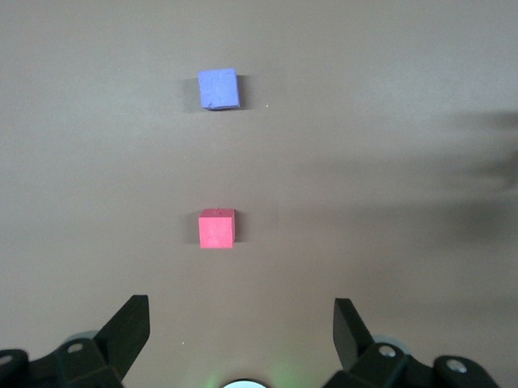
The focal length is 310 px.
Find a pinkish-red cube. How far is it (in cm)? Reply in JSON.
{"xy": [217, 228], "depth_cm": 56.8}
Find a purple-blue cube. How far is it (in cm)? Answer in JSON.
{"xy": [218, 88], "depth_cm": 51.7}
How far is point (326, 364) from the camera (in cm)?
70.0
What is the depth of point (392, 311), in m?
0.674
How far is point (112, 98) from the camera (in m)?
0.573
